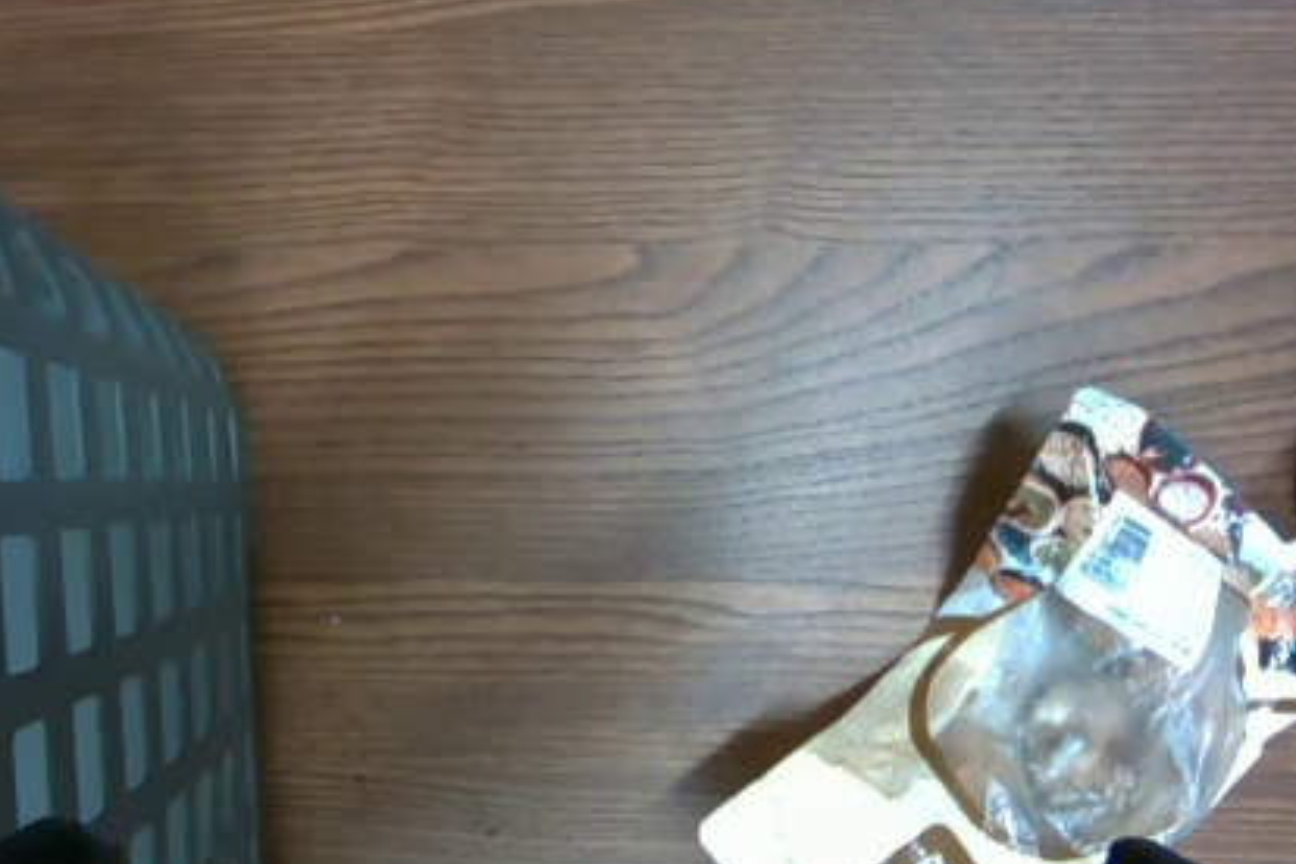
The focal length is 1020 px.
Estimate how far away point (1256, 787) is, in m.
0.37
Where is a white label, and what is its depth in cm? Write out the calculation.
Pixel: (1144, 580)
Edge pixels: (1087, 540), (1210, 621)
Apparent size = √((1210 - 1087)² + (621 - 540)²) = 147 px
Real size ≈ 4.8 cm
Depth = focal length · real size / apparent size = 1020 · 4.8 / 147 = 33.3 cm
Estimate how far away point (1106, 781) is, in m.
0.33
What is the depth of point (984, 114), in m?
0.36
